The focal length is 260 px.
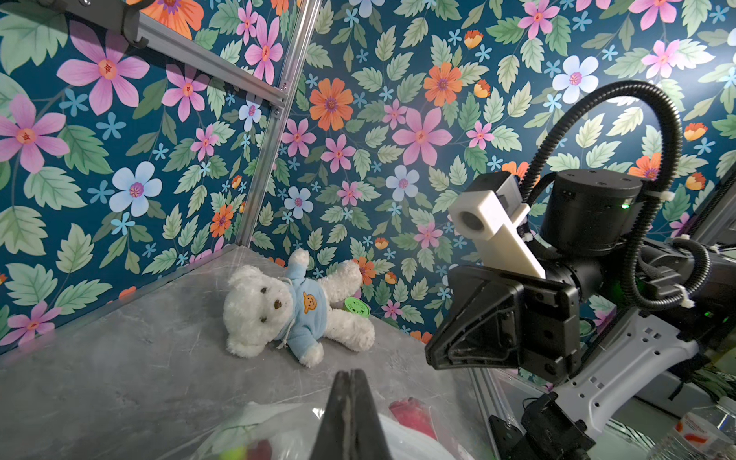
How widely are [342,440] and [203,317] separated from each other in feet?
1.728

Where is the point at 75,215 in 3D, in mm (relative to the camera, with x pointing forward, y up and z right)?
(333, 19, -393)

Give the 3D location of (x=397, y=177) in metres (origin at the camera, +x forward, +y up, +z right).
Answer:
(0.713, 0.130, 0.077)

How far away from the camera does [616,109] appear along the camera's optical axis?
2.026ft

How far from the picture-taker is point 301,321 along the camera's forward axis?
49.1cm

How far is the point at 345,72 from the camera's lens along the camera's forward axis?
26.33 inches

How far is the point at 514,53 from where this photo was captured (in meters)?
0.617

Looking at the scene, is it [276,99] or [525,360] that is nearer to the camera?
[525,360]

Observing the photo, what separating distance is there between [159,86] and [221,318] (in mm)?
378

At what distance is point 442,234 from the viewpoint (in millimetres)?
734

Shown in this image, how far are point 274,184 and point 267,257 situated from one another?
0.715 feet

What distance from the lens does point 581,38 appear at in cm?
59.8

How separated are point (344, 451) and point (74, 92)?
443 millimetres

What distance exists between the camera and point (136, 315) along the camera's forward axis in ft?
1.380

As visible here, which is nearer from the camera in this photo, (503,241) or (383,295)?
(503,241)

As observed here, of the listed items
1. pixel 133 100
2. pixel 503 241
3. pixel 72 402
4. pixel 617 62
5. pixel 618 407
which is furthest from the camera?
pixel 617 62

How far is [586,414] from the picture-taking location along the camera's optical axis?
41.1cm

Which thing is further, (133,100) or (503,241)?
(133,100)

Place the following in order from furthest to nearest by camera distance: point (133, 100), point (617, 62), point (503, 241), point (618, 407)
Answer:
point (617, 62) → point (618, 407) → point (133, 100) → point (503, 241)

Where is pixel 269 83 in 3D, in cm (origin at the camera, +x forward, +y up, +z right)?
(61.5, 32.4, -23.4)

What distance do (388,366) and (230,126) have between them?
605 mm

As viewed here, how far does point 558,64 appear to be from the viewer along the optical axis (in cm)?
61.3

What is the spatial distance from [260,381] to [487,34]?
2.655 feet
